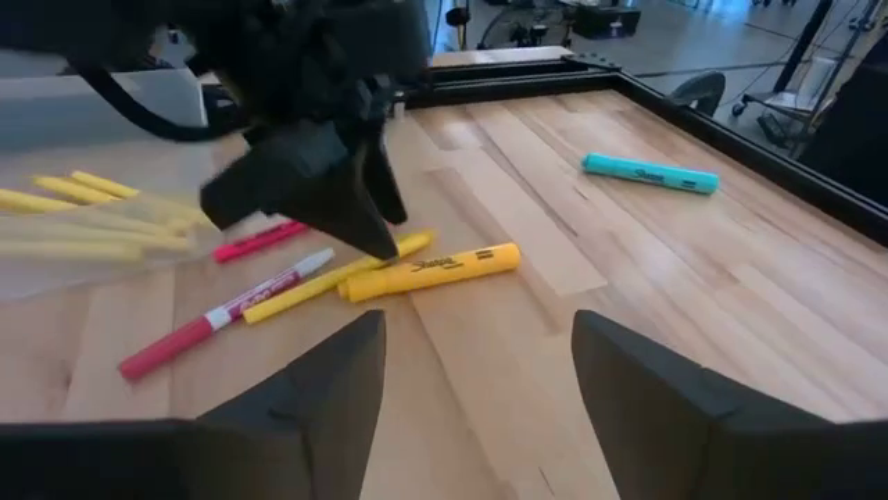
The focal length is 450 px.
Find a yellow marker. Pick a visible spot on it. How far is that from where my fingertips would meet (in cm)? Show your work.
Where the fingertips would meet: at (484, 329), depth ≈ 10.9 cm
Yellow marker: at (408, 277), depth ≈ 28.5 cm
Ahead = object depth - fingertip depth = 28.5 - 10.9 = 17.6 cm
Right of the fingertips ≈ -3.1 cm
Down from the fingertips ≈ -0.3 cm
Straight-line distance = sqrt(ahead^2 + right^2 + down^2) = sqrt(17.6^2 + (-3.1)^2 + (-0.3)^2) = 17.9 cm
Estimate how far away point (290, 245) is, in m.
0.320
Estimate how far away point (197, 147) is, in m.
0.409
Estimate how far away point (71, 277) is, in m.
0.278
